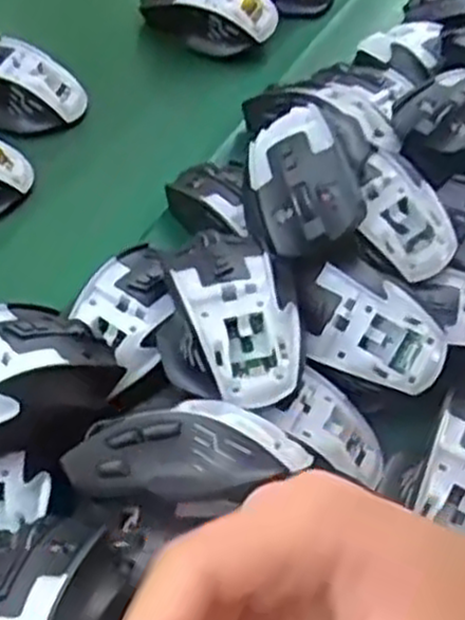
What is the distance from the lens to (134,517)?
387 millimetres

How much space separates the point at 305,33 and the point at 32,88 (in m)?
0.280

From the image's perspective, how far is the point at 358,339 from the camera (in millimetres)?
448

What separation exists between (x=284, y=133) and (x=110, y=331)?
15.1 cm

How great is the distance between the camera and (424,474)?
420 millimetres

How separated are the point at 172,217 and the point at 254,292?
15.9cm

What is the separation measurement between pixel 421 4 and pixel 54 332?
1.664 feet

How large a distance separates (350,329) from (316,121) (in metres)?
0.123

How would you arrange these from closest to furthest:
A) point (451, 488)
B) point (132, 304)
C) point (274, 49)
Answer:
point (451, 488), point (132, 304), point (274, 49)

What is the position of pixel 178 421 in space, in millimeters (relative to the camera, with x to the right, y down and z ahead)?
(-24, 49, 360)

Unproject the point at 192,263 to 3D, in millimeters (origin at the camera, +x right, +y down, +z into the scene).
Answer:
(-21, -24, 444)

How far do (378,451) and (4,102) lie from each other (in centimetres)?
37.1

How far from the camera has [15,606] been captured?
304mm

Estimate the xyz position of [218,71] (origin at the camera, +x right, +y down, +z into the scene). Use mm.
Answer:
(-13, -202, 713)

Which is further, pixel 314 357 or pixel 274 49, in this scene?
pixel 274 49

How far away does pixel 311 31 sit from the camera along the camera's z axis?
2.534 feet

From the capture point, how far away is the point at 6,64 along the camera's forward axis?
24.00 inches

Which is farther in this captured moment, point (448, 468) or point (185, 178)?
point (185, 178)

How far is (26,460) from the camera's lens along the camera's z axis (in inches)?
14.91

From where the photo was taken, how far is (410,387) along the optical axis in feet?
1.480

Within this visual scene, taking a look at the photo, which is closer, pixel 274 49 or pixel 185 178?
pixel 185 178

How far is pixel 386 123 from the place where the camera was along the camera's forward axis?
577 mm

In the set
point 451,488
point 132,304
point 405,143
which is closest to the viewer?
point 451,488
